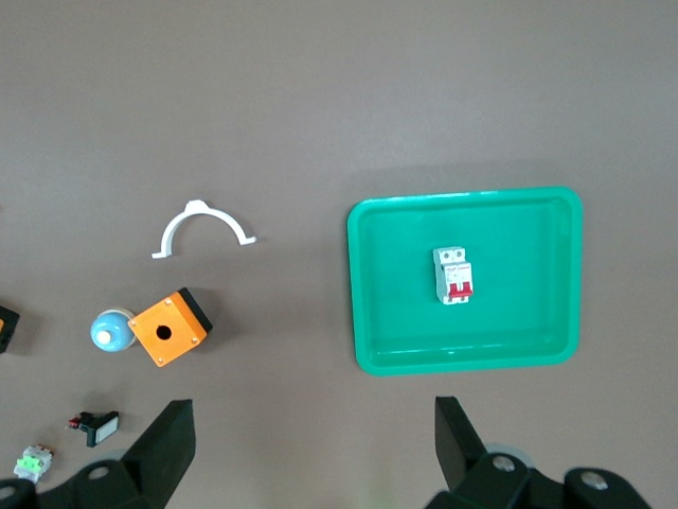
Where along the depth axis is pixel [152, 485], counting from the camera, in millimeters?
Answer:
116
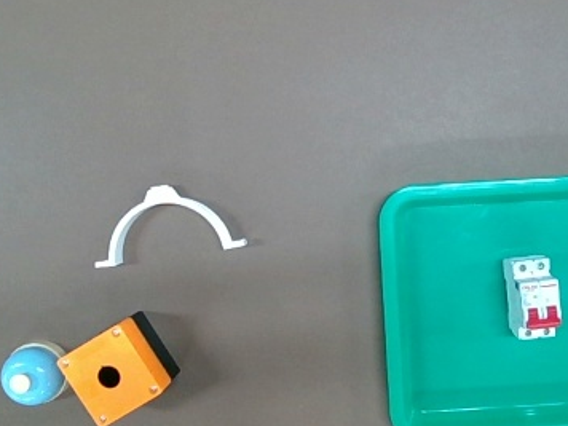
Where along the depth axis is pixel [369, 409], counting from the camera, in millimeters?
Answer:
634
